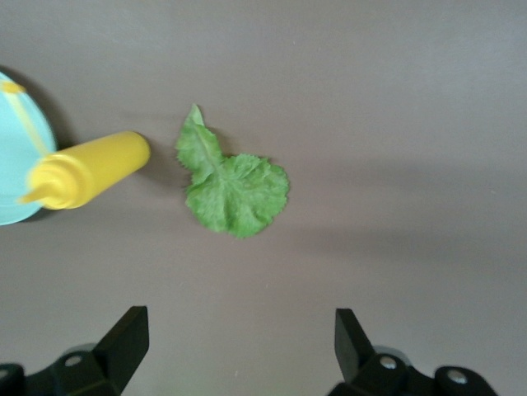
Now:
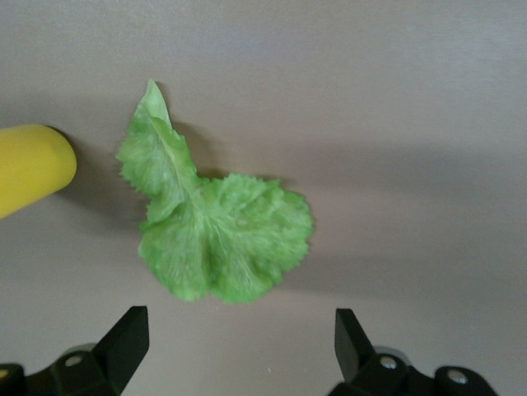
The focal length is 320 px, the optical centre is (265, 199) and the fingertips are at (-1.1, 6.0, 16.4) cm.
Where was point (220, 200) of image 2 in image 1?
[234, 168]
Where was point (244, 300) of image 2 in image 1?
[249, 233]
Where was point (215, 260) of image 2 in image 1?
[231, 209]
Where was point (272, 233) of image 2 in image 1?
[265, 190]
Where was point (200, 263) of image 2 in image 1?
[223, 209]
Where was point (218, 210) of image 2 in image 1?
[233, 175]
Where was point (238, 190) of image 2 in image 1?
[244, 163]
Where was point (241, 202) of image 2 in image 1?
[246, 170]
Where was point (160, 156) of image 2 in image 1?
[199, 146]
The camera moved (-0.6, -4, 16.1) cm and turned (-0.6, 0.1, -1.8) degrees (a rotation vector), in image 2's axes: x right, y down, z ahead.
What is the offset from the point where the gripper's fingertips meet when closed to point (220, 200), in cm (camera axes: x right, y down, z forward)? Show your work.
Match in image 1: (234, 168)
Lens distortion: small
Without the rotation = (234, 168) rotated by (0.6, -0.1, 1.8) degrees = (234, 164)
Shift in y = 164 − 200 = -36 px
Pixels from centre = 164 − 199 = -35 px
Depth = (focal length × move down − pixels from centre × move ahead) ÷ shift = (320 × (-4) − (-35) × 16.1) ÷ (-36) = (-1280 − (-563.5)) ÷ (-36) = -716.5 ÷ (-36) = 19.9 cm
Right of the camera = (x − centre x) × depth ÷ focal length = (220 − 265) × 19.9 ÷ 320 = -2.8 cm
Down from the camera = (y − centre y) × depth ÷ focal length = (200 − 199) × 19.9 ÷ 320 = 0.1 cm
From the fingertips = (right, down, depth) − fingertips = (-2.8, 0.1, 19.9) − (-1.1, 6.0, 16.4) = (-1.7, -5.9, 3.5) cm
Would closing now pinch that exact spot? no
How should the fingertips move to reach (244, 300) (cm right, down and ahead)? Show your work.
Match in image 1: (249, 233)
Lens distortion: small
Without the rotation = (249, 233) rotated by (0.6, -0.1, 1.8) degrees = (247, 229)
Shift in y = 229 − 300 = -71 px
Pixels from centre = 229 − 199 = 30 px
Depth = (focal length × move down − pixels from centre × move ahead) ÷ shift = (320 × (-4) − 30 × 16.1) ÷ (-71) = (-1280 − 483) ÷ (-71) = -1763 ÷ (-71) = 24.8 cm
Right of the camera = (x − centre x) × depth ÷ focal length = (244 − 265) × 24.8 ÷ 320 = -1.6 cm
Down from the camera = (y − centre y) × depth ÷ focal length = (300 − 199) × 24.8 ÷ 320 = 7.8 cm
From the fingertips = (right, down, depth) − fingertips = (-1.6, 7.8, 24.8) − (-1.1, 6.0, 16.4) = (-0.5, 1.8, 8.4) cm
Would closing now pinch that exact spot? no
